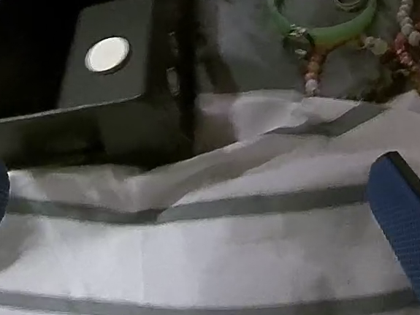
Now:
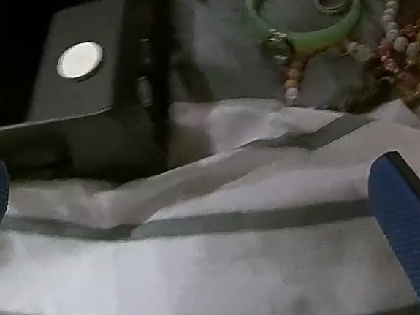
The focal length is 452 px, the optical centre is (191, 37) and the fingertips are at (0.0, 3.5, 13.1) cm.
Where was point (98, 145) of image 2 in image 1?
[128, 131]
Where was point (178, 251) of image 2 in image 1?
[204, 233]
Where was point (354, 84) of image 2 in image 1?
[370, 76]
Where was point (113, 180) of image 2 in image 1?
[142, 166]
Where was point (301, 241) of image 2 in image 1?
[322, 222]
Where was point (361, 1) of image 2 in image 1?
out of view
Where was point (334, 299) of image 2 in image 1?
[352, 278]
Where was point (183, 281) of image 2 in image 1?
[209, 261]
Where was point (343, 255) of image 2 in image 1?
[361, 235]
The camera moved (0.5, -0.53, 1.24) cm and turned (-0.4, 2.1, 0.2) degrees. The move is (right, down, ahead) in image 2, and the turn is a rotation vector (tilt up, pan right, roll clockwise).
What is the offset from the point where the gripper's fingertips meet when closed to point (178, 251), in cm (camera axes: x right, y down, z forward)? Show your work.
In image 1: (204, 233)
Lens distortion: too large to triangulate
Estimated depth ≈ 18.7 cm
Right of the camera ≈ -0.6 cm
Down from the camera ≈ 9.6 cm
From the fingertips = (right, down, depth) − fingertips = (-0.6, 9.6, 18.7) − (0.0, 3.5, 13.1) = (-0.6, 6.1, 5.6) cm
Between the fingers? no
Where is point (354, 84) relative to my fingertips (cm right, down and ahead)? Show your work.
In image 1: (370, 76)
Lens distortion: noticeable, but triangulation still works here
Without the rotation = (370, 76) rotated by (0.4, -2.1, -0.2) degrees = (351, 72)
Parallax in y = 72 − 84 = -12 px
Pixels from centre = 72 − 37 = 35 px
Depth = (focal length × move down − pixels from centre × move ahead) ÷ parallax = (452 × (-0.53) − 35 × 1.24) ÷ (-12) = (-239.56 − 43.4) ÷ (-12) = -282.96 ÷ (-12) = 23.6 cm
Right of the camera ≈ 8.9 cm
Down from the camera ≈ 2.6 cm
From the fingertips = (right, down, depth) − fingertips = (8.9, 2.6, 23.6) − (0.0, 3.5, 13.1) = (8.9, -0.9, 10.5) cm
Between the fingers? no
